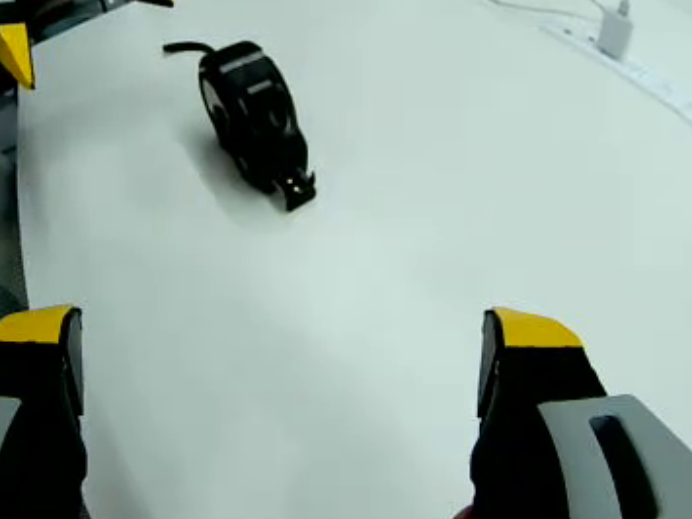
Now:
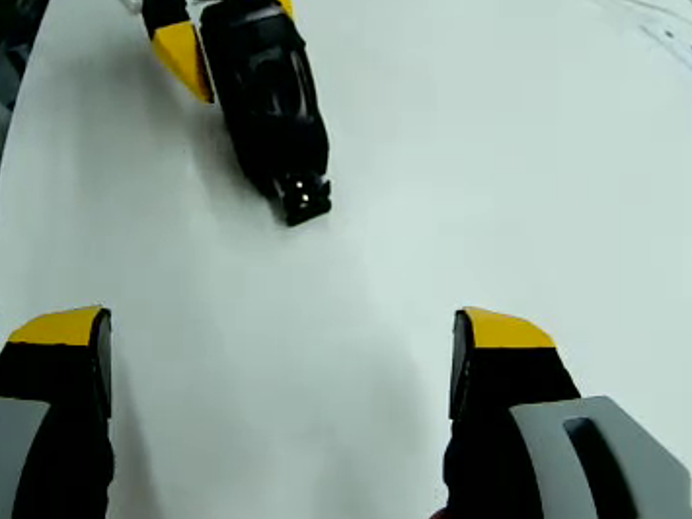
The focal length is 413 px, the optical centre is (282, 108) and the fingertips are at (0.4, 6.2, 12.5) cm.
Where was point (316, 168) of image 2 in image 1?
[300, 166]
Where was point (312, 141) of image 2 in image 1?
[298, 145]
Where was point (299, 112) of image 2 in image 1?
[285, 127]
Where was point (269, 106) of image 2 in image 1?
[268, 122]
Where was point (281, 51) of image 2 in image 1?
[271, 83]
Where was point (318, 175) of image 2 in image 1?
[303, 170]
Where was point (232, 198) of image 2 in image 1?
[237, 197]
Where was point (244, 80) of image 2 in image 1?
[246, 106]
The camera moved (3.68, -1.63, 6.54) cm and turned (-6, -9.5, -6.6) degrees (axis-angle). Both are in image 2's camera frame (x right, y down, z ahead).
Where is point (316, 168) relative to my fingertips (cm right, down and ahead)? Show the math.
Same point in image 1: (300, 166)
Lens distortion: small
With the camera's turn undone = (300, 166) rotated by (6, 9.5, 6.6) degrees = (365, 129)
Shift in x = 365 − 316 = 49 px
Pixels from centre = 365 − 282 = 83 px
Depth = (focal length × move right − pixels from centre × move ahead) / shift = (413 × 3.68 − 83 × 6.54) / 49 = (1519.84 − 542.82) / 49 = 977.02 / 49 = 19.9 cm
Right of the camera = (x − centre x) × depth / focal length = (316 − 282) × 19.9 / 413 = 1.6 cm
Down from the camera = (y − centre y) × depth / focal length = (168 − 108) × 19.9 / 413 = 2.9 cm
Offset = (right, down, depth) − fingertips = (1.6, 2.9, 19.9) − (0.4, 6.2, 12.5) = (1.2, -3.3, 7.4) cm
Between the fingers? no
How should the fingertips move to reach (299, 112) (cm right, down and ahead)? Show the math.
Same point in image 1: (285, 127)
Lens distortion: small
With the camera's turn undone = (285, 127) rotated by (6, 9.5, 6.6) degrees = (354, 88)
Shift in x = 354 − 299 = 55 px
Pixels from centre = 354 − 282 = 72 px
Depth = (focal length × move right − pixels from centre × move ahead) / shift = (413 × 3.68 − 72 × 6.54) / 55 = (1519.84 − 470.88) / 55 = 1048.96 / 55 = 19.1 cm
Right of the camera = (x − centre x) × depth / focal length = (299 − 282) × 19.1 / 413 = 0.8 cm
Down from the camera = (y − centre y) × depth / focal length = (112 − 108) × 19.1 / 413 = 0.2 cm
Offset = (right, down, depth) − fingertips = (0.8, 0.2, 19.1) − (0.4, 6.2, 12.5) = (0.4, -6.0, 6.6) cm
Between the fingers? no
